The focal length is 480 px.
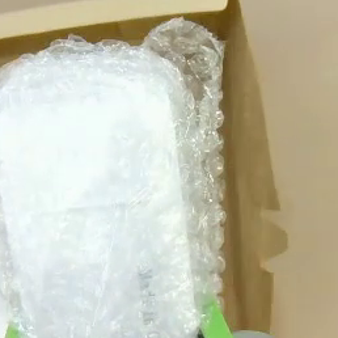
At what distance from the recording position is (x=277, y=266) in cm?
30.0

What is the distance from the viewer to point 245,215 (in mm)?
257

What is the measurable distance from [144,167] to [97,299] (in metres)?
0.035

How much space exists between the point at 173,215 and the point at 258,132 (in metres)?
0.114

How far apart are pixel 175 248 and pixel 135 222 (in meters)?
0.013

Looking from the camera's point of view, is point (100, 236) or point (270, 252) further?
point (270, 252)

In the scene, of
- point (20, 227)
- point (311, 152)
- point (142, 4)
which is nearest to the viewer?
point (20, 227)

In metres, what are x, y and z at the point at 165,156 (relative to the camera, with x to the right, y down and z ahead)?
(-0.001, -0.003, 0.115)

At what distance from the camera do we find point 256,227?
0.235 m

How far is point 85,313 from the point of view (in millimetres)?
116

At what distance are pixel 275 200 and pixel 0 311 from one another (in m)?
0.149

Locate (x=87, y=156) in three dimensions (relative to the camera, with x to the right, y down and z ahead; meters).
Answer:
(-0.019, -0.003, 0.112)

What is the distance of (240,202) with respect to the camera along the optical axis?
0.880ft

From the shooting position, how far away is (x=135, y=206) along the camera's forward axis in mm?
115

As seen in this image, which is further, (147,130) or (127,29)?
(127,29)

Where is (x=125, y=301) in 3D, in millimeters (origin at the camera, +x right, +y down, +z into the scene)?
(-11, 34, 117)

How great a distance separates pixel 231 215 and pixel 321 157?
0.070m

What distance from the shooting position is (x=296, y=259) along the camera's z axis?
0.300 meters

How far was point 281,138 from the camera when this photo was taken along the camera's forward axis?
29.8cm

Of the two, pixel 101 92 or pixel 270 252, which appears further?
pixel 270 252

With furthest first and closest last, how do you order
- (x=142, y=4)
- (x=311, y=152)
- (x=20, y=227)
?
(x=311, y=152) → (x=142, y=4) → (x=20, y=227)

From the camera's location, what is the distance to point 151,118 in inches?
4.49
